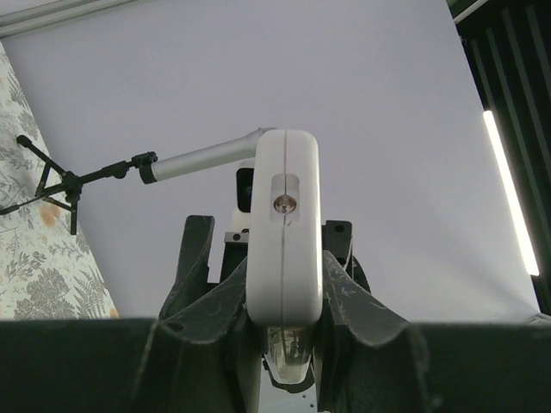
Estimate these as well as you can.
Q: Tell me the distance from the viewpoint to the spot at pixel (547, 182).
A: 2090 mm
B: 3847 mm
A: A
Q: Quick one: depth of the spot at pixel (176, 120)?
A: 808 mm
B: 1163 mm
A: A
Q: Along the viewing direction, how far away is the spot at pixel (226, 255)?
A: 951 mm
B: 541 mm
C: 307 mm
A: C
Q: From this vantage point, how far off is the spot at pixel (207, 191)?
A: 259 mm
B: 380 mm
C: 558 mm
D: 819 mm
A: D
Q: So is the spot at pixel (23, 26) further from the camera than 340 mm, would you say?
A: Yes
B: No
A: A
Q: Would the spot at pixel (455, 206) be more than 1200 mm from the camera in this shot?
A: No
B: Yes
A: A
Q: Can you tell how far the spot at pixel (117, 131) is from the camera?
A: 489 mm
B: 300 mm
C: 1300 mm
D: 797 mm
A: D
